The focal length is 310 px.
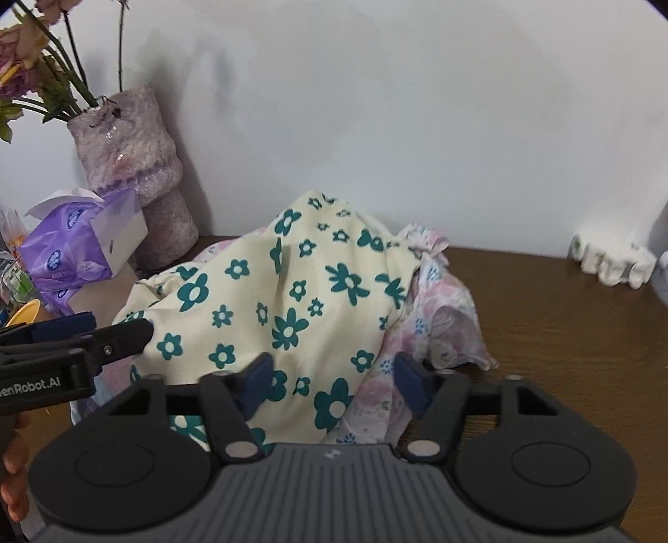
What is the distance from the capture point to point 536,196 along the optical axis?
0.259 m

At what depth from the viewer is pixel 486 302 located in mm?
247

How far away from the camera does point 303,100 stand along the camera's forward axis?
281 millimetres

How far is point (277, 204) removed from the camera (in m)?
0.381

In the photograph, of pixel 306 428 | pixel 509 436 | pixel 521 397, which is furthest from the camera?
pixel 306 428

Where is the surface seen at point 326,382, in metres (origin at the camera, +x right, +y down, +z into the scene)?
(-0.005, 0.056, 0.170)

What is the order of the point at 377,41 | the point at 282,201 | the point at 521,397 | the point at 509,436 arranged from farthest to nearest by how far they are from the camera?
1. the point at 282,201
2. the point at 377,41
3. the point at 521,397
4. the point at 509,436

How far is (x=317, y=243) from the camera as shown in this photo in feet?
0.742

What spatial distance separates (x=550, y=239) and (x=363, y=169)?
0.722 feet

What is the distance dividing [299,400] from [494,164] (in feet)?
0.874

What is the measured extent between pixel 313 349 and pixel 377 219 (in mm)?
208

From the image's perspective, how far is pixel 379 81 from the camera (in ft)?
0.802

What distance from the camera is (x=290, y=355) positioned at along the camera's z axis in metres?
0.173

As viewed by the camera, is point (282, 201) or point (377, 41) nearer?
point (377, 41)

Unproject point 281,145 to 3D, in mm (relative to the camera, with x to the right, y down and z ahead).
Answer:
(-60, -155, 324)

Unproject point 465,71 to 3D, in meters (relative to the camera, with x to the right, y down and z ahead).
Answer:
(0.115, -0.186, 0.211)

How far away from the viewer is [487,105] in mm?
224

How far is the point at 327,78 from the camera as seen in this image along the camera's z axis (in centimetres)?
25.7

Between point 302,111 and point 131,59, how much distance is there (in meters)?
0.288

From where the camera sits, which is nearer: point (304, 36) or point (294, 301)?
point (294, 301)

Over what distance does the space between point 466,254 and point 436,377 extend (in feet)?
0.779

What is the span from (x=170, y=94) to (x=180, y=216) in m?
0.171

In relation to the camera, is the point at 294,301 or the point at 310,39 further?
the point at 310,39
